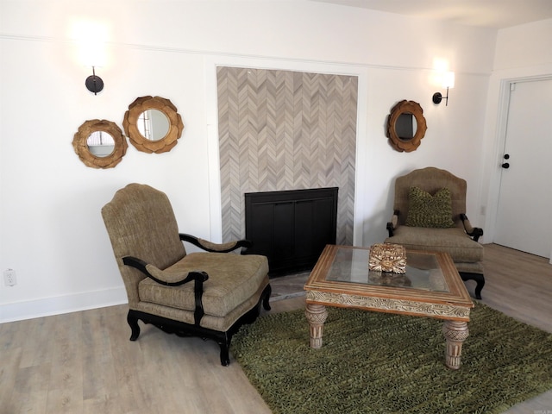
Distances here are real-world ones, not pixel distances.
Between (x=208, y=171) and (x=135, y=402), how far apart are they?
6.32 ft

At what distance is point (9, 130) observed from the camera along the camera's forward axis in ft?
9.21

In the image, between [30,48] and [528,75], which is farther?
[528,75]

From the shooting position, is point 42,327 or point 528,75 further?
point 528,75

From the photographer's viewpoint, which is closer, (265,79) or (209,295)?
(209,295)

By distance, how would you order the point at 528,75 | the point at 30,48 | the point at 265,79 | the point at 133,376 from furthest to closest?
the point at 528,75
the point at 265,79
the point at 30,48
the point at 133,376

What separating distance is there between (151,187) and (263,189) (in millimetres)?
1066

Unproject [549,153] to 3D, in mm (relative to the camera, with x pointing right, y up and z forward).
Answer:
(3013, 584, 4297)

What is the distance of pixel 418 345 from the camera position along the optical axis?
256cm

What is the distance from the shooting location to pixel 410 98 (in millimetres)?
4188

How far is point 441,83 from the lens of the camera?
430cm

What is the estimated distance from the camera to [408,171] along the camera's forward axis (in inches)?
171

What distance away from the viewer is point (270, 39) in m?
3.46

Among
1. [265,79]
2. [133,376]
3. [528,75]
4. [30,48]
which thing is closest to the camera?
[133,376]

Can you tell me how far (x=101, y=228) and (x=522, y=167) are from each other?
456cm

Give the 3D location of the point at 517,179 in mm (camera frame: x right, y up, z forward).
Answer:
(2860, 321, 4617)

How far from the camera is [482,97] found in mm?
4609

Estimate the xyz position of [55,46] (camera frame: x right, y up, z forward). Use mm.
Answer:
(-1598, 1166, 2832)

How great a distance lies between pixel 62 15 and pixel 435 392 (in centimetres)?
345

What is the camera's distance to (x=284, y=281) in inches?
146

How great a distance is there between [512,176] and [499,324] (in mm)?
2501

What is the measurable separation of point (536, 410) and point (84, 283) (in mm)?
3137

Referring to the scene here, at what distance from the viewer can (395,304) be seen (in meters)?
2.29
